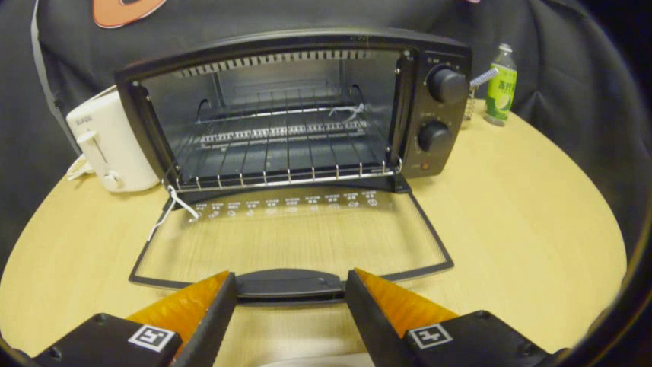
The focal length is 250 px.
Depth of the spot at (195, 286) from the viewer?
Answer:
11.2 cm
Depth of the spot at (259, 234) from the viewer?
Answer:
23.7 cm
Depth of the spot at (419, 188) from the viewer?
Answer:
29.8 cm
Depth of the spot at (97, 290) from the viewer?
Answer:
15.3 cm
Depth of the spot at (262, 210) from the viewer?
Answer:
26.3 cm
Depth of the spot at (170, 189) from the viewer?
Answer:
21.9 cm
